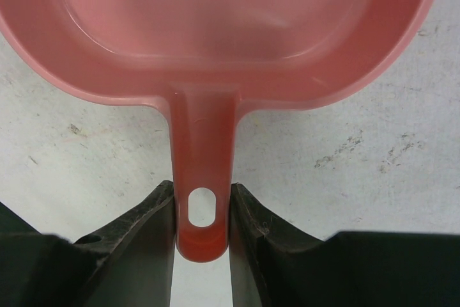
[request] How far off is the pink dustpan at 232,57 from the dustpan handle at 200,116 (cm)? Reply in plain English.
[reply] The Euclidean distance from the dustpan handle at 200,116 to the pink dustpan at 232,57 measures 3.5 cm.
[request] How much is the width of the dustpan handle (cm)? Reply in plain English.
[reply] The span of the dustpan handle from edge to edge is 2.5 cm.
[request] how far away is the pink dustpan from the camera in this shot
Give it in cm. Reply in plain English.
[reply] The estimated depth of the pink dustpan from the camera is 12.3 cm.
